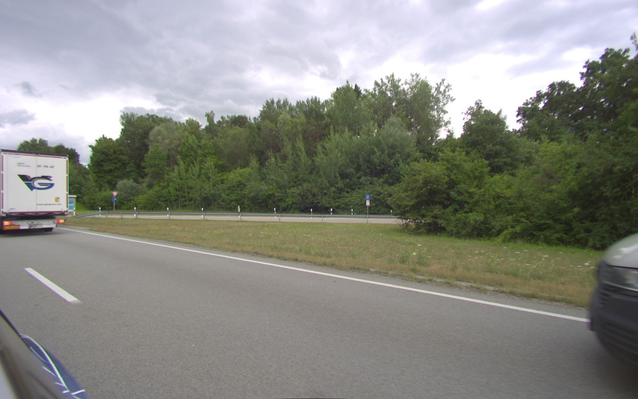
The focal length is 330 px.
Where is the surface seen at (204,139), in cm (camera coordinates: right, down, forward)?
(-2296, -1210, 6980)

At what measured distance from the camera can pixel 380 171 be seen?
1796 inches

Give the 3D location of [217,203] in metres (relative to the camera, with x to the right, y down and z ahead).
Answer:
(-16.42, 0.80, 56.44)

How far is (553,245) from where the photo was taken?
14.4 m

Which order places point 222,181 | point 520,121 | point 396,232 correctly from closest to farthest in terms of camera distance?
point 396,232, point 222,181, point 520,121

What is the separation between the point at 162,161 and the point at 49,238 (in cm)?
5864

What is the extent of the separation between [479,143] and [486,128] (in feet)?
6.21

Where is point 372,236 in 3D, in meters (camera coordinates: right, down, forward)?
(3.45, 2.18, 19.38)

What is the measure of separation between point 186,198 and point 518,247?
2232 inches

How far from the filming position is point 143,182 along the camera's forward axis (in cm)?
7383

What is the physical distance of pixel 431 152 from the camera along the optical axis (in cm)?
4732

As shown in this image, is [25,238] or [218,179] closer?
[25,238]

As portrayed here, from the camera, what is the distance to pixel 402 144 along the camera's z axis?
144 ft

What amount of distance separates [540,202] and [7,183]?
24.4 meters

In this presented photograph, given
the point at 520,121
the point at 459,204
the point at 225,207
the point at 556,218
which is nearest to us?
the point at 556,218

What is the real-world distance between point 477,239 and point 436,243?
2716 millimetres

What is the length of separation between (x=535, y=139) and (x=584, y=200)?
45.1 m

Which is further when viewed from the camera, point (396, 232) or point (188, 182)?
point (188, 182)

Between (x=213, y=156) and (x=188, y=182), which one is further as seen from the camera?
(x=213, y=156)

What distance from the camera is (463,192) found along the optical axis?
19579 mm

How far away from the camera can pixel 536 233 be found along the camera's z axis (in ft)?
49.4

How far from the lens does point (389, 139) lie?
141 feet

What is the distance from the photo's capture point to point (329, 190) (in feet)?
149
